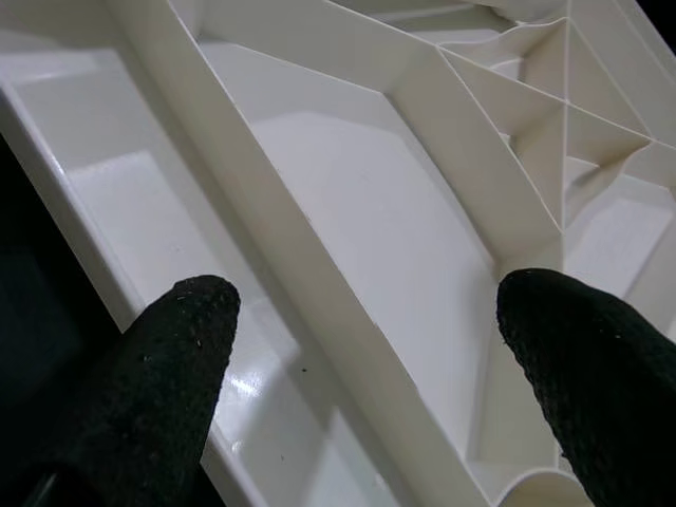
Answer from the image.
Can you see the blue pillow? no
Point to a diagonal rib, then give the depth in centimeters. (318, 265), 13 cm
Say the depth of the point at (59, 231). (in centimeters) No need to be exact. 11
